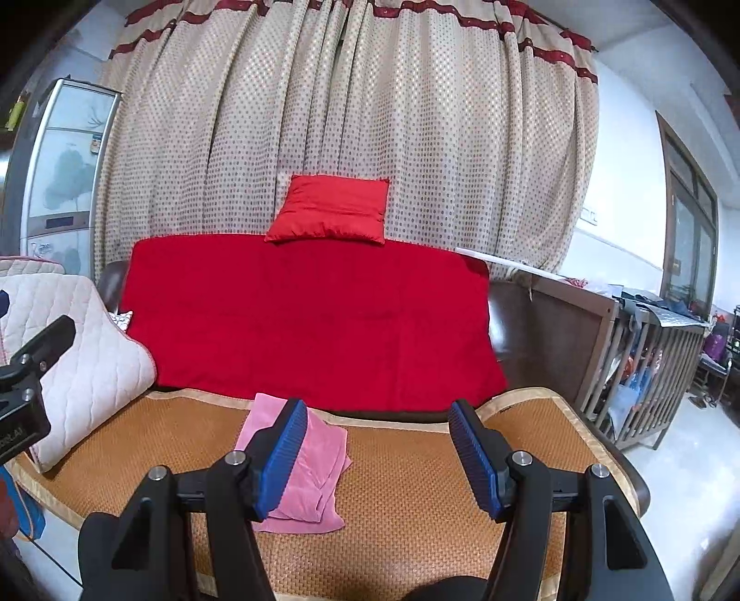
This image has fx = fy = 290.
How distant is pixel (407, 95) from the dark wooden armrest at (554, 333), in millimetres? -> approximately 1194 millimetres
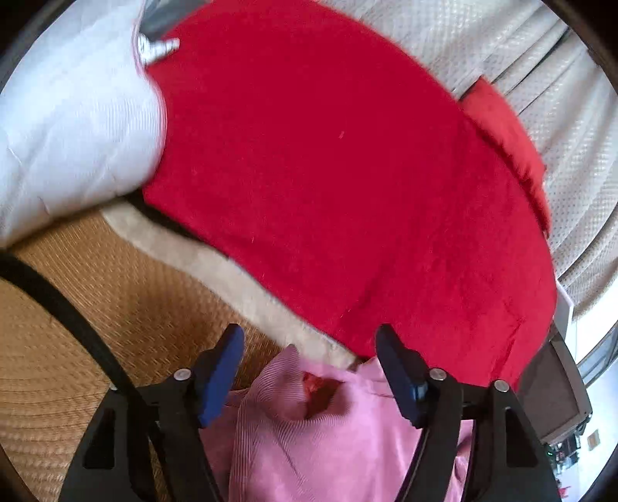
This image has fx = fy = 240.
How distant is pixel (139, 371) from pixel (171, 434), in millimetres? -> approximately 128 millimetres
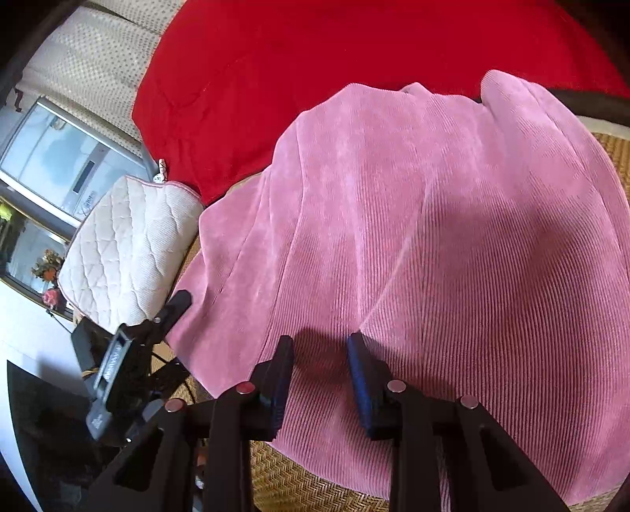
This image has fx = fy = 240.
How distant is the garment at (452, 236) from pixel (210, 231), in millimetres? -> approximately 220 millimetres
